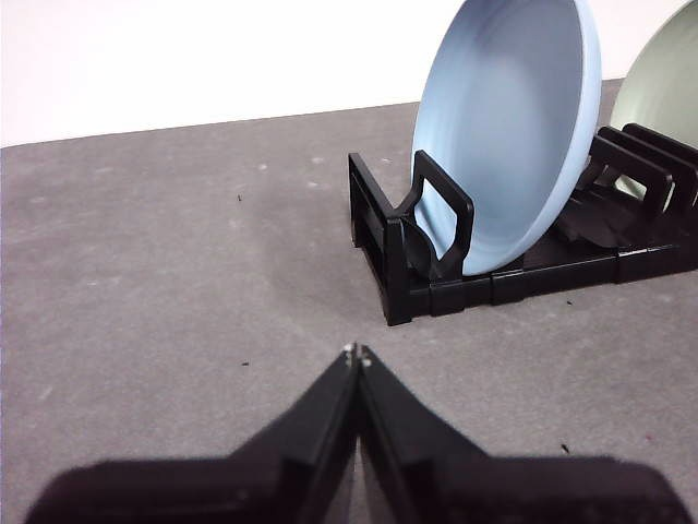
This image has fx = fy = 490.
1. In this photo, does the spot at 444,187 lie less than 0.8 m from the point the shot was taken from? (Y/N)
Y.
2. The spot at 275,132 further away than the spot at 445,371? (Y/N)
Y.
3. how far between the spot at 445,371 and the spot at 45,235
Around 0.393 m.
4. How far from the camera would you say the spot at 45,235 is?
Around 0.463 m.
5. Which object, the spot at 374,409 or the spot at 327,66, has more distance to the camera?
The spot at 327,66.
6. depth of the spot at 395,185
Around 0.527 m.
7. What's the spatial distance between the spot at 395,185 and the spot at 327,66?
Around 0.318 m.
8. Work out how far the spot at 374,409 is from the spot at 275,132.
Around 0.644 m.
